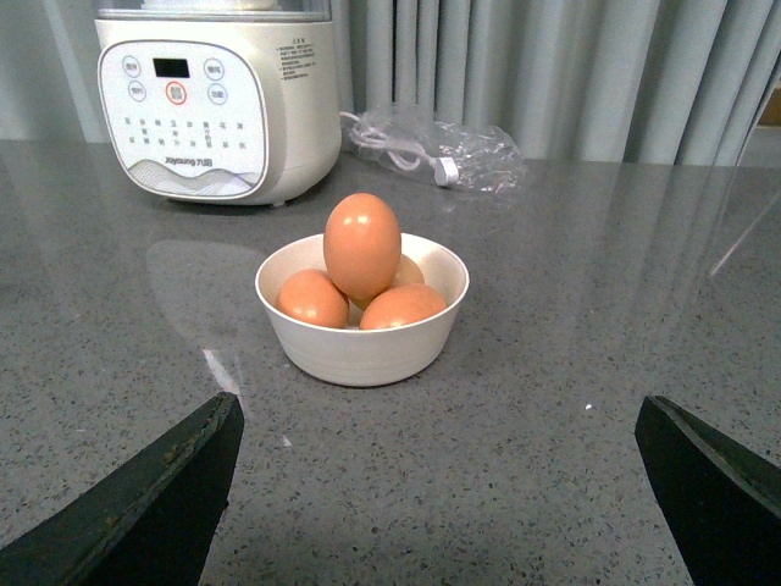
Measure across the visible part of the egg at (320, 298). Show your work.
Actual size ≈ 3.9 cm
Edges: (282, 286), (348, 308)
Apparent size = √((348 - 282)² + (308 - 286)²) = 70 px
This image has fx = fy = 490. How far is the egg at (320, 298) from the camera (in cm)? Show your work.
Distance from the camera = focal length × actual size / apparent size = 490 × 3.9 / 70 = 27.3 cm
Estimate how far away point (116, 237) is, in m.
0.427
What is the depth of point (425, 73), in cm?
63.3
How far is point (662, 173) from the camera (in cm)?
62.3
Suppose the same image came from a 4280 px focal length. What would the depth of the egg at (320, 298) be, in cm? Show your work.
Distance from the camera = focal length × actual size / apparent size = 4280 × 3.9 / 70 = 238.5 cm
